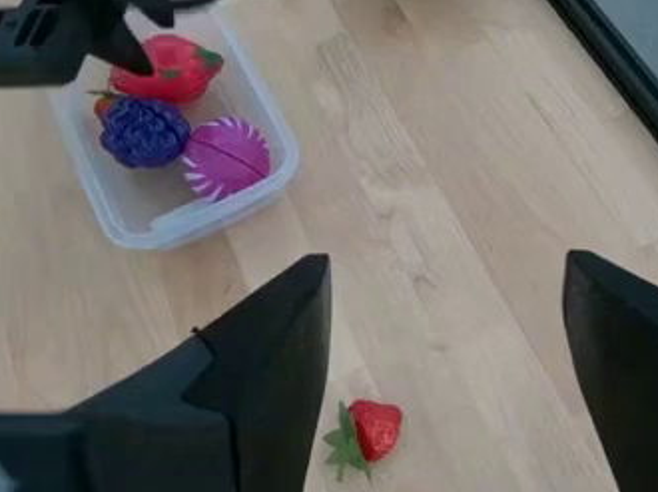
The axial distance from the jaws to the magenta ball is 0.278 metres.
To reach the magenta ball, the hand has to go left.
